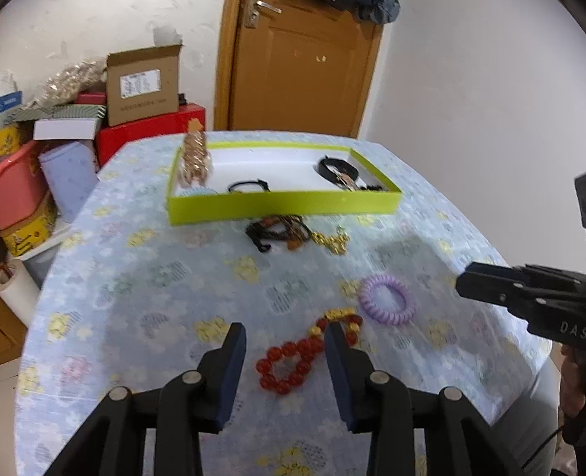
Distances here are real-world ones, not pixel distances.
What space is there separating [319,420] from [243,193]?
20.1cm

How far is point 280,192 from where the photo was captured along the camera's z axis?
24.9cm

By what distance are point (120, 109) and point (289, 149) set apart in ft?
2.08

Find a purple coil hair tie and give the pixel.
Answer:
(388, 299)

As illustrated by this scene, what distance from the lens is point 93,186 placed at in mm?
596

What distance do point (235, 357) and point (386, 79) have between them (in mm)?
1662

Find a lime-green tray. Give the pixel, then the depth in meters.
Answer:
(283, 205), 0.261 meters

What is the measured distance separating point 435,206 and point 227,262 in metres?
0.34

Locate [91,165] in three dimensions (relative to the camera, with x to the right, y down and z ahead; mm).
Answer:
(-611, -241, 569)

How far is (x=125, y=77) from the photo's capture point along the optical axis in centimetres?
53.2

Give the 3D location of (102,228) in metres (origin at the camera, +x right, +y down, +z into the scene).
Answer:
(-0.205, -0.016, 0.218)

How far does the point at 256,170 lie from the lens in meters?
0.35

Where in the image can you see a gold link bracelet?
[334,242]

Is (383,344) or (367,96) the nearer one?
(383,344)

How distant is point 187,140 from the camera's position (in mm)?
290

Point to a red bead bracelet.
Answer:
(287, 361)

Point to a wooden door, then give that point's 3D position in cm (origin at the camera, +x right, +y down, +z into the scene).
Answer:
(299,63), at (3.8, -81.2, 97.2)

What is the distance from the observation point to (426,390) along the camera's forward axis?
0.14 m

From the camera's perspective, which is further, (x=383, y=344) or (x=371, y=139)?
(x=371, y=139)

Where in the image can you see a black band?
(341, 167)

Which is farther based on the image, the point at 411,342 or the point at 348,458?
the point at 411,342

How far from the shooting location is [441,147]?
110.4 centimetres

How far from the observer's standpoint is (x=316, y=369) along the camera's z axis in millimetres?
147
